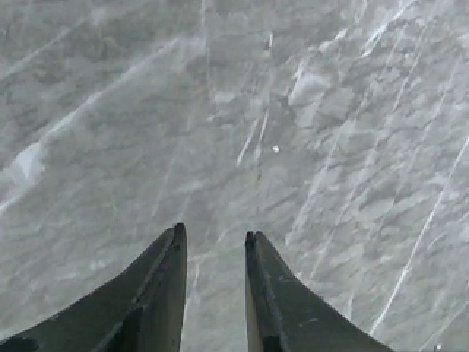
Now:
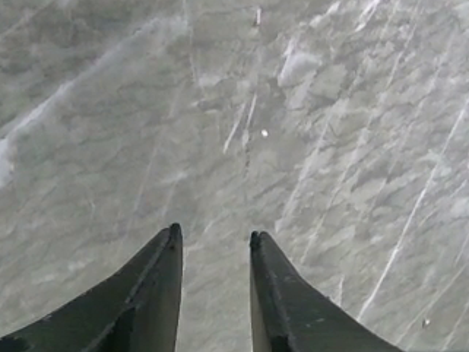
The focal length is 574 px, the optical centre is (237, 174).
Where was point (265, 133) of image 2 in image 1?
[276, 149]
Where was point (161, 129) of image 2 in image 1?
[179, 140]
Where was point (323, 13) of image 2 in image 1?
[331, 39]
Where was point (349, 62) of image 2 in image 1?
[357, 85]
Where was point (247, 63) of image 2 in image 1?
[260, 83]
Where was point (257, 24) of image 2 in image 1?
[269, 47]
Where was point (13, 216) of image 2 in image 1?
[42, 214]
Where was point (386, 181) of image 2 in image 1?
[394, 202]
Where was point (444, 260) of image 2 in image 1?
[455, 285]
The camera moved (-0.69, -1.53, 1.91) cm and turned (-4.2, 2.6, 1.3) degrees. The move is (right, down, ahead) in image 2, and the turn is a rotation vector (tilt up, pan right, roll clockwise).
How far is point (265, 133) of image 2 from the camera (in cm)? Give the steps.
Match in image 1: (276, 149)
Lens distortion: small
Corrected for the turn = (276, 149) rotated by (4.2, -2.6, -1.3) degrees = (249, 106)
Parallax in y = 106 - 133 = -27 px
Pixels from centre = 106 - 174 = -68 px
Depth = (focal length * move down - pixels from centre * move ahead) / parallax = (574 * (-1.53) - (-68) * 1.91) / (-27) = (-878.22 - (-129.88)) / (-27) = -748.34 / (-27) = 27.7 cm
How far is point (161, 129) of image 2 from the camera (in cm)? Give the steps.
Match in image 1: (179, 140)
Lens distortion: small
Corrected for the turn = (179, 140) rotated by (4.2, -2.6, -1.3) degrees = (151, 99)
Parallax in y = 99 - 129 = -30 px
Pixels from centre = 99 - 174 = -75 px
Depth = (focal length * move down - pixels from centre * move ahead) / parallax = (574 * (-1.53) - (-75) * 1.91) / (-30) = (-878.22 - (-143.25)) / (-30) = -734.97 / (-30) = 24.5 cm
